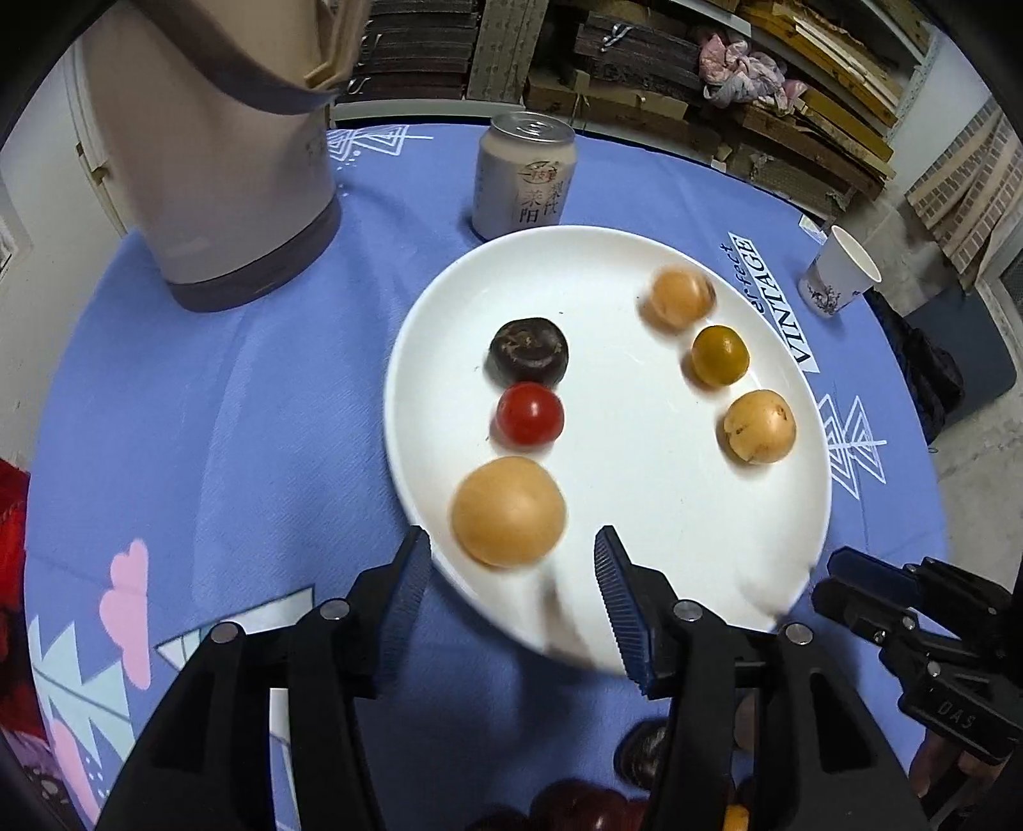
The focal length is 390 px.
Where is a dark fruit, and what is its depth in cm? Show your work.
Position in the image: (529, 352)
Endpoints: (489, 347), (568, 355)
Size in pixels = sqrt((568 - 489)^2 + (355 - 347)^2) = 79 px
Actual size: about 3.9 cm
Depth = focal length * actual size / size in pixels = 390 * 3.9 / 79 = 19.3 cm
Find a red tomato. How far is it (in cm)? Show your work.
Position in the image: (529, 414)
Endpoints: (494, 416), (564, 416)
Size in pixels = 564 - 494 = 70 px
Actual size: about 3.1 cm
Depth = focal length * actual size / size in pixels = 390 * 3.1 / 70 = 17.3 cm
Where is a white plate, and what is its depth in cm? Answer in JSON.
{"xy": [640, 410], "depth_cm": 21.0}
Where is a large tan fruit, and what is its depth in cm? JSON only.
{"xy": [509, 512], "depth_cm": 14.3}
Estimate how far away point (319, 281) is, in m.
0.226
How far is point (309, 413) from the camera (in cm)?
18.7
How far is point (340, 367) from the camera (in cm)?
20.0
